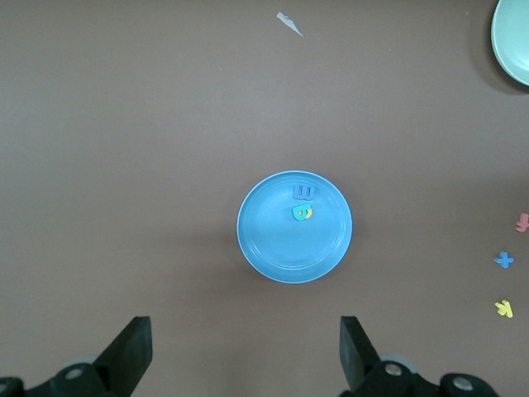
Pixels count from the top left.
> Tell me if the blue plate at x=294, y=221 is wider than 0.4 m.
No
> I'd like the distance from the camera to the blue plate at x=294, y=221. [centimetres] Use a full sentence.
The distance between the lens and the blue plate at x=294, y=221 is 56.7 cm.
